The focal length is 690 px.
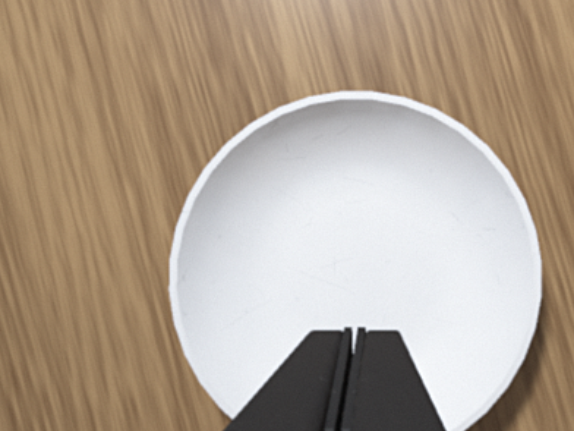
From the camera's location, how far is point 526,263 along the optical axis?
27.6 centimetres

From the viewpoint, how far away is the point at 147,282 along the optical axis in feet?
1.09

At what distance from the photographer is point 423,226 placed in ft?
1.00

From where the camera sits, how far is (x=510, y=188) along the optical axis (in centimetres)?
27.3

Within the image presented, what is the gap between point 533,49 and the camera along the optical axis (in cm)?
29.7

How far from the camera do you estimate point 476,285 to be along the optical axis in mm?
296

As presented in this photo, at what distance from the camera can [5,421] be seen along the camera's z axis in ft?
1.13

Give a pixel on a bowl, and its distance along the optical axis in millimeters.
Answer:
(358,249), 310 millimeters
